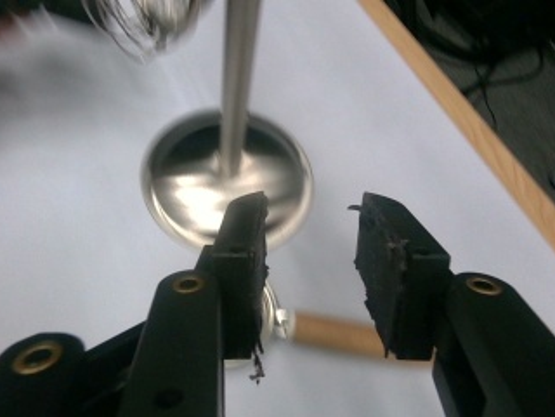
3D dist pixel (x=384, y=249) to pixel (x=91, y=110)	335mm
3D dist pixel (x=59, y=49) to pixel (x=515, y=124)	1499mm
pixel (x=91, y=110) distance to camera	341mm
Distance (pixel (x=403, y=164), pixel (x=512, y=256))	129mm
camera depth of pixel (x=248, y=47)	211mm
